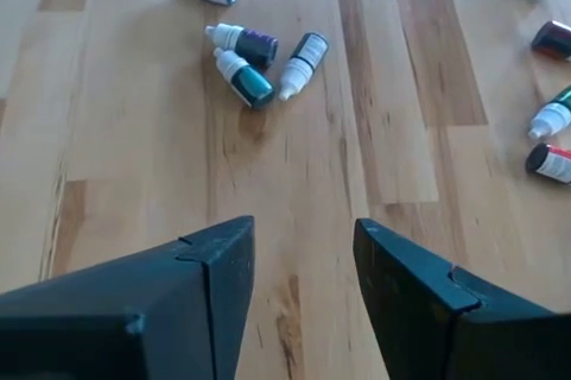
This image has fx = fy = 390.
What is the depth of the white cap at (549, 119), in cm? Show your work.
Physical size ≈ 2.7 cm
Edge pixels: (528, 133), (568, 108)
Apparent size = √((568 − 528)² + (133 − 108)²) = 47 px
Distance from the camera = focal length × physical size ÷ apparent size = 390 × 2.7 ÷ 47 = 22.4 cm
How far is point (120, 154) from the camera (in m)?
0.231
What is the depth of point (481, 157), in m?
0.241
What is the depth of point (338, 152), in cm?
23.8
